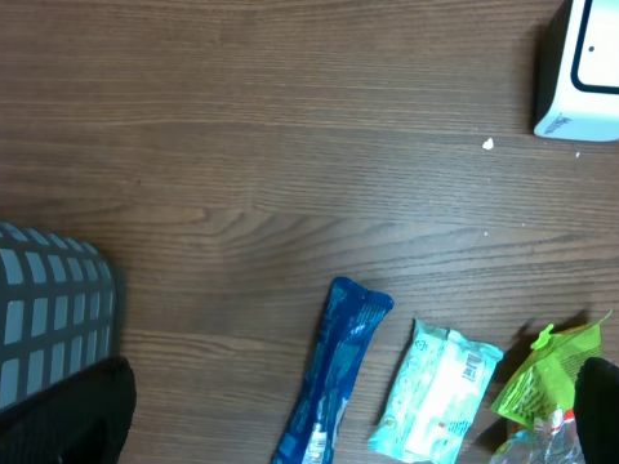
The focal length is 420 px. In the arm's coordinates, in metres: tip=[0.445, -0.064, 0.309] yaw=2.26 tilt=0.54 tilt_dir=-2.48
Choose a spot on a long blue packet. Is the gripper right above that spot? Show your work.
Long blue packet: at (360, 307)
Where the gripper would land: (343, 297)
Gap right in the picture ≈ 0.016 m
Gap up in the picture ≈ -0.008 m
Picture right, in the arm's axes = (cos(yaw), sin(yaw)) = (cos(2.26), sin(2.26)) = (-0.636, 0.772)
Picture up, in the arm's axes = (-sin(yaw), cos(yaw)) = (-0.772, -0.636)
Move = gap right × picture right + gap up × picture up = 0.016 × (-0.636, 0.772) + (-0.008) × (-0.772, -0.636) = (-0.004, 0.017) m
Goal = tip + move = (0.445, -0.064) + (-0.004, 0.017) = (0.441, -0.047) m
Distance to move = √((-0.004)² + 0.017²) = 0.017 m
Lined up (within 0.02 m)? 0.017 < 0.02, so yes
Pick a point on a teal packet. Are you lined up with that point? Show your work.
Teal packet: at (448, 365)
Where the gripper would land: (343, 297)
Gap right in the picture ≈ 0.095 m
Gap up in the picture ≈ -0.059 m
Picture right, in the arm's axes = (cos(yaw), sin(yaw)) = (cos(2.26), sin(2.26)) = (-0.636, 0.772)
Picture up, in the arm's axes = (-sin(yaw), cos(yaw)) = (-0.772, -0.636)
Move = gap right × picture right + gap up × picture up = 0.095 × (-0.636, 0.772) + (-0.059) × (-0.772, -0.636) = (-0.015, 0.111) m
Goal = tip + move = (0.445, -0.064) + (-0.015, 0.111) = (0.430, 0.047) m
Distance to move = √((-0.015)² + 0.111²) = 0.112 m
Lined up (within 0.02 m)? 0.112 ≥ 0.02, so no
